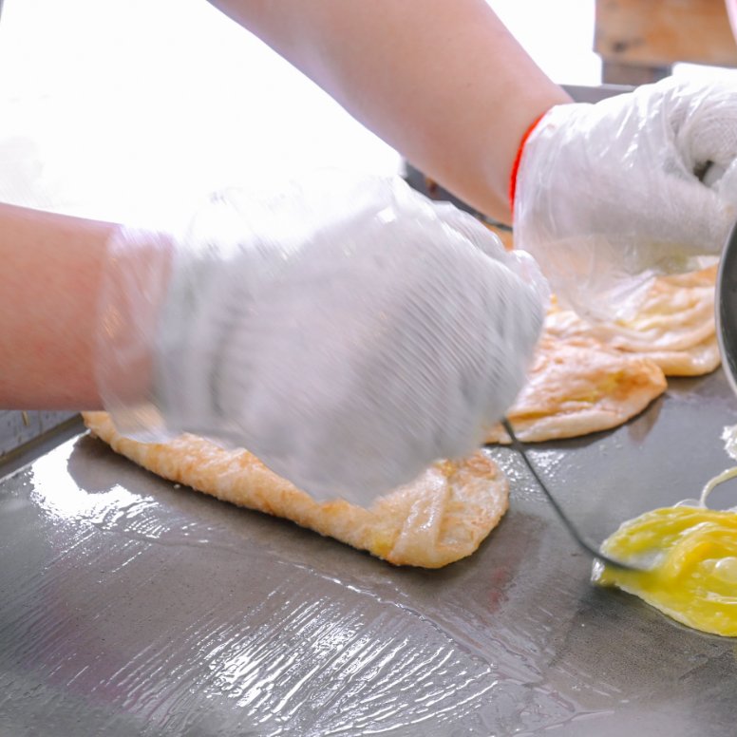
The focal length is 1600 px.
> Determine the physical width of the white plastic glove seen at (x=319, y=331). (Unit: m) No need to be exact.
It measures about 0.10 m.
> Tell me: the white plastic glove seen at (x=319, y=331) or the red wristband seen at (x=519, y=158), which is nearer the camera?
The white plastic glove is nearer.
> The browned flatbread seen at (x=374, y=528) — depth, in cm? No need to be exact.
Its depth is about 71 cm.
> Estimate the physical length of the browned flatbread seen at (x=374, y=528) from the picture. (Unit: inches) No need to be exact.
My estimate is 7 in.
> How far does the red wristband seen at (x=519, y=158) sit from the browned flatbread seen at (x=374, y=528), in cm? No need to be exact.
The distance is about 19 cm.
